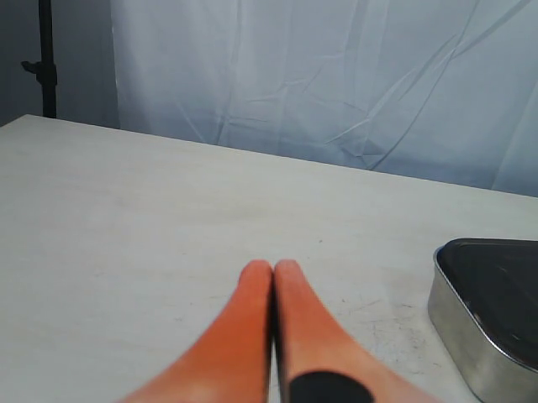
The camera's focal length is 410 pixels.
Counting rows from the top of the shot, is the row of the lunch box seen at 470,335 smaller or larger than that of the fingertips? larger
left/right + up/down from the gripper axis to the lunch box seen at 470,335 right by 15.5 cm; down by 15.3 cm
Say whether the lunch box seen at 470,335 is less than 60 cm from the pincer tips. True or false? true
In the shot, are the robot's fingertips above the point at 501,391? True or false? true
